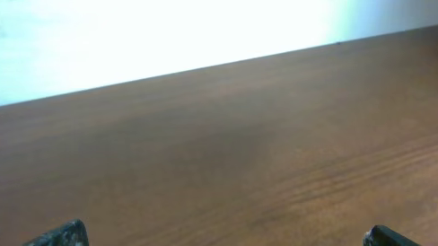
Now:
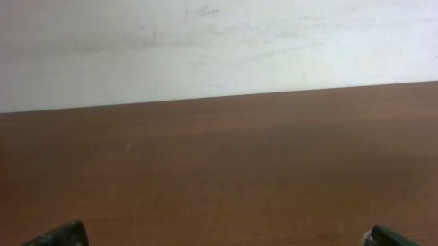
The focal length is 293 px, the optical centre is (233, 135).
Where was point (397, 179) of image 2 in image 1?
[240, 149]
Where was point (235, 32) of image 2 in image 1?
[61, 19]
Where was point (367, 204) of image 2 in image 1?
[214, 179]
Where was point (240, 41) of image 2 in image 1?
[71, 29]
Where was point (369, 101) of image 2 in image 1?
[217, 80]
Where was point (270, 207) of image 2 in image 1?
[117, 206]
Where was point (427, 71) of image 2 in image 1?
[264, 46]
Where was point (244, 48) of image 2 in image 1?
[77, 37]
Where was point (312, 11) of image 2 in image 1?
out of view
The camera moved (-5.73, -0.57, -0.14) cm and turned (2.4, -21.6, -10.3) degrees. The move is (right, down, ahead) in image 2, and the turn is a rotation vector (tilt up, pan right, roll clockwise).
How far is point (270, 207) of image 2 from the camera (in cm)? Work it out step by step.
Match in image 1: (117, 206)
Lens distortion: small
With the camera's turn undone = (117, 206) rotated by (-2.4, 21.6, 10.3) degrees = (221, 202)
Disparity in x = 221 − 270 = -49 px
Pixels from centre = 221 − 233 = -12 px
Depth = (focal length × move right − pixels from centre × move ahead) / disparity = (293 × (-5.73) − (-12) × (-0.14)) / (-49) = (-1678.89 − 1.68) / (-49) = -1680.57 / (-49) = 34.3 cm
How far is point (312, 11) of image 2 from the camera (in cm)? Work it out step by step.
Match in image 1: out of view, so can't triangulate
Depth by eye ≈ 54.6 cm
